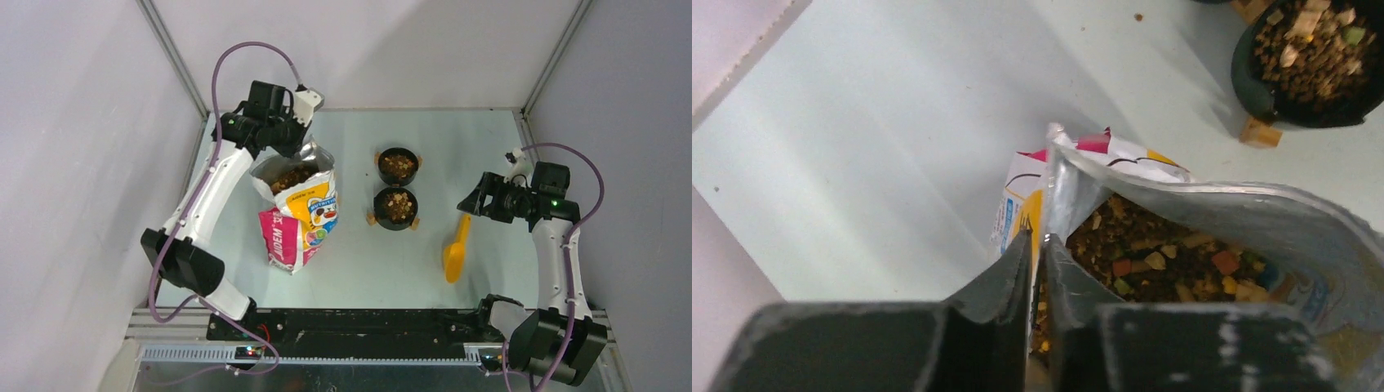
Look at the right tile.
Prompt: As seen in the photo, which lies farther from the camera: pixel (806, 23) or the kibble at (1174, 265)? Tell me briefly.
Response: Pixel (806, 23) is the farther one.

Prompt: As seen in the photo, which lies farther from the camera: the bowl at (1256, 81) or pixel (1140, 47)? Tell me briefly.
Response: Pixel (1140, 47) is the farther one.

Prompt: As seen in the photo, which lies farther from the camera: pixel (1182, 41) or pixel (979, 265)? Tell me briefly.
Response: Pixel (979, 265) is the farther one.

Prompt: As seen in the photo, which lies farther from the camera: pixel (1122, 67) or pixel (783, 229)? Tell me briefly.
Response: Pixel (783, 229) is the farther one.

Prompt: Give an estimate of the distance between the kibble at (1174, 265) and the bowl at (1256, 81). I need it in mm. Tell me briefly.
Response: Around 193 millimetres.

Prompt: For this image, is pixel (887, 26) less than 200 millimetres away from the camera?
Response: Nope

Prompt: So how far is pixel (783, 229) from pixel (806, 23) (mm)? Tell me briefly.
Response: 265 millimetres

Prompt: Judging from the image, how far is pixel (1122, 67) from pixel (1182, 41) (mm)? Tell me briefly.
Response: Around 66 millimetres, point to point.

